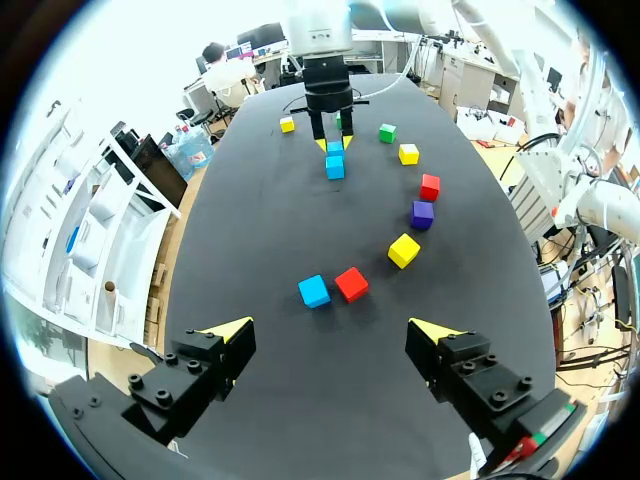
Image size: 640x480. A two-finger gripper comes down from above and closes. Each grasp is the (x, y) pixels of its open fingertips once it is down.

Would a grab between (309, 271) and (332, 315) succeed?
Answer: Yes

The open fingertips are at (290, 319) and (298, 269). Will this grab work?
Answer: No

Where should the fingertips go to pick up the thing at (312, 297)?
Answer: [[310, 320], [322, 269]]

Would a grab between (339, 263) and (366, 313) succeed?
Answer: Yes

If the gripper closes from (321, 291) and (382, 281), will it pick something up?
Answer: No

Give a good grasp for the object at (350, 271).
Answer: [[335, 265], [369, 312]]

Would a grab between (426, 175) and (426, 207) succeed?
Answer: Yes

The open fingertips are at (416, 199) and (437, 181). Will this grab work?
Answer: Yes

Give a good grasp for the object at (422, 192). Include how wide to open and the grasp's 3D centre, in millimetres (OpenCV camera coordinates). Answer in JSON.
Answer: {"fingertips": [[414, 187], [441, 194]], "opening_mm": 51, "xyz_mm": [170, -93, 328]}

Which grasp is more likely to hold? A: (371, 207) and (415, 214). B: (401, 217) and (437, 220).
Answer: B

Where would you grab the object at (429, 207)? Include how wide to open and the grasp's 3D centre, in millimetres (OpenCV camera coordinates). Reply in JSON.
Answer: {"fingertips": [[403, 217], [435, 220]], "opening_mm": 53, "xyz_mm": [140, -41, 304]}

